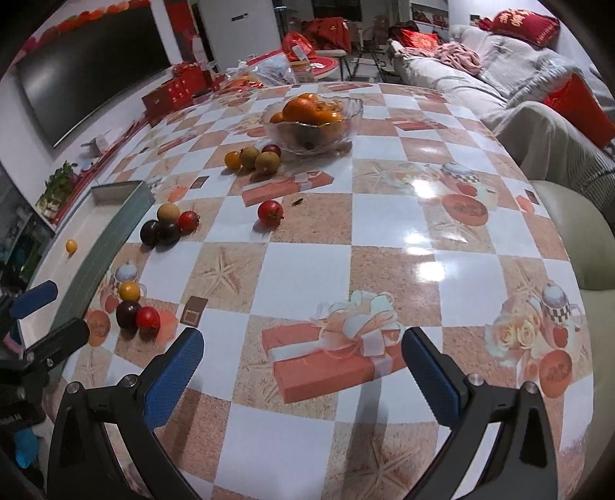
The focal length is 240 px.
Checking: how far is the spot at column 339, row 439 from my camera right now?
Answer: I'd estimate 0.109 m.
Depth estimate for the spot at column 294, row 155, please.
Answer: Maybe 0.266 m.
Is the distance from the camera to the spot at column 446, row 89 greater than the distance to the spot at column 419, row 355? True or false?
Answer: true
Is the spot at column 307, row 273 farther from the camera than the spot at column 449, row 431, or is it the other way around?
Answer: It's the spot at column 307, row 273.
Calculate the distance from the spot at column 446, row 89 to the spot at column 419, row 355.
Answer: Estimated: 1.323 m.
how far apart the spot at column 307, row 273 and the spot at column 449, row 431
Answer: 0.151 m or so.
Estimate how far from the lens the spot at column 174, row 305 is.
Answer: 0.175 m.
